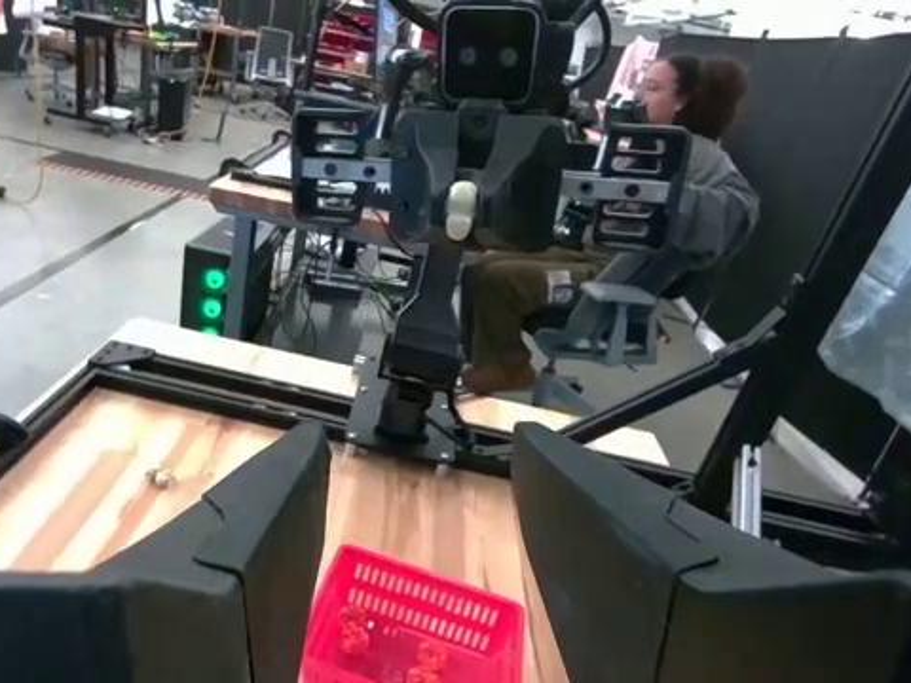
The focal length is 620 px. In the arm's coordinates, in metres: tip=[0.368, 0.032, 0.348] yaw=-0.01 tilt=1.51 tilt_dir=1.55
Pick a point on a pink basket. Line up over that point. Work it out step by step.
Pink basket: at (407, 609)
Where the gripper would land: below the image
Error right in the image ≈ 0.072 m
Error up in the image ≈ 0.278 m
Image right, in the arm's axes = (cos(yaw), sin(yaw)) = (cos(-0.01), sin(-0.01)) = (1.000, -0.010)
Image up, in the arm's axes = (-sin(yaw), cos(yaw)) = (0.010, 1.000)
Move = error right × image right + error up × image up = 0.072 × (1.000, -0.010) + 0.278 × (0.010, 1.000) = (0.075, 0.277) m
Target = tip + move = (0.368, 0.032) + (0.075, 0.277) = (0.443, 0.309) m
Length of the move = √(0.075² + 0.277²) = 0.287 m
Lined up already (within 0.02 m)? 0.287 ≥ 0.02, so no
